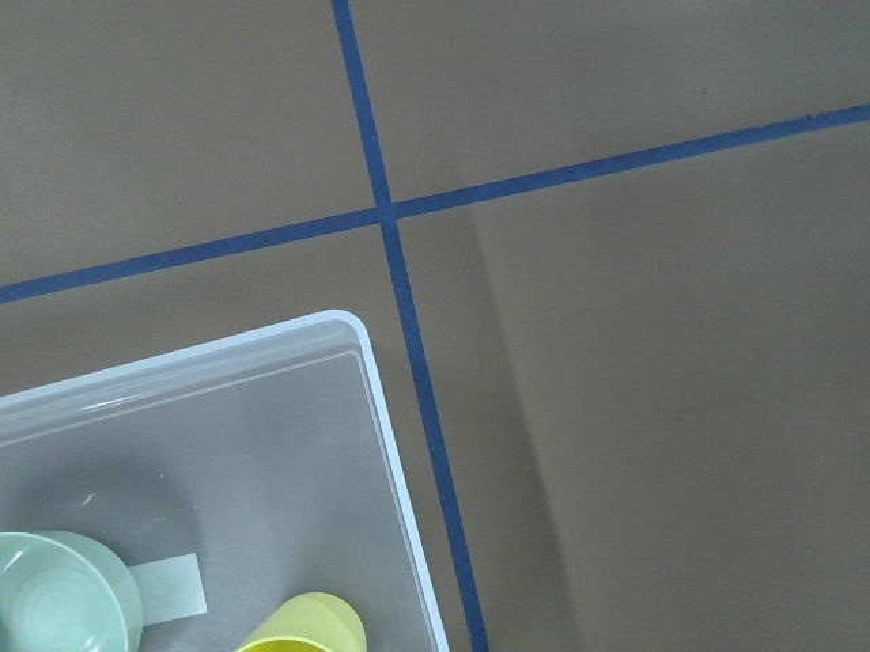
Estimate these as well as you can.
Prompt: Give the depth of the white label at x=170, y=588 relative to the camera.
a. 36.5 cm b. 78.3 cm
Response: a

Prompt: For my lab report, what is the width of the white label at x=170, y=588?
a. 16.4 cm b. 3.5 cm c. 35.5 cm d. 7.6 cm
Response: b

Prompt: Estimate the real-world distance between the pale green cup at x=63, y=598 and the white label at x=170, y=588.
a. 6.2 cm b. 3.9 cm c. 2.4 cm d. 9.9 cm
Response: a

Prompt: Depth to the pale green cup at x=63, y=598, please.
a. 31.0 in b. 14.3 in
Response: b

